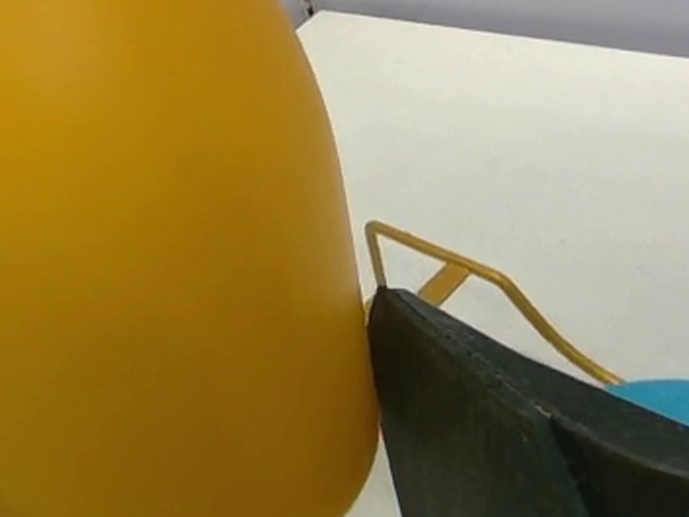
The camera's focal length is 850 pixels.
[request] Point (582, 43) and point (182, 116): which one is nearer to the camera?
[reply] Point (182, 116).
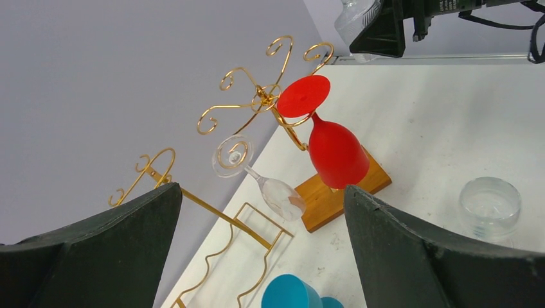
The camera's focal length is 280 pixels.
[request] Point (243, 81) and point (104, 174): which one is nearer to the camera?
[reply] Point (104, 174).
